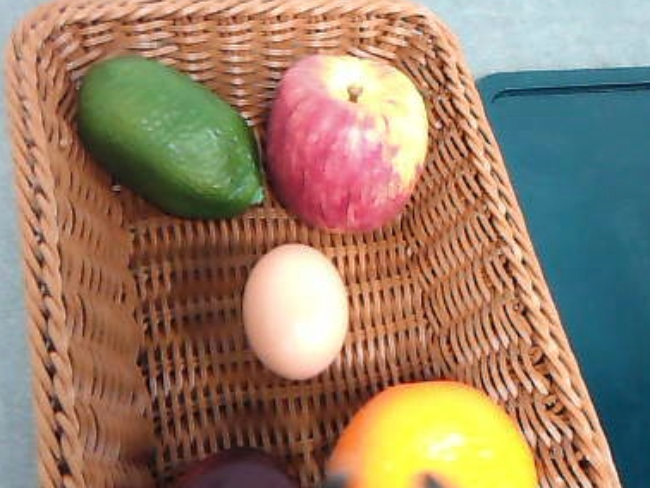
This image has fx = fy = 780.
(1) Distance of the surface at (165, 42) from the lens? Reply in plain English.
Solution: It's 36.5 cm away.
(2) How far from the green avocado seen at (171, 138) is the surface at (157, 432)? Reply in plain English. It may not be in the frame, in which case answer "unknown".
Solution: They're about 12.0 cm apart.
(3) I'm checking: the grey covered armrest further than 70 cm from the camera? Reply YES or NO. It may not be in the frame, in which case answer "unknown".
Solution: unknown
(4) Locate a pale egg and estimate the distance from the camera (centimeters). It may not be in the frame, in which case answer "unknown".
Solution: (296, 311), 30.9 cm
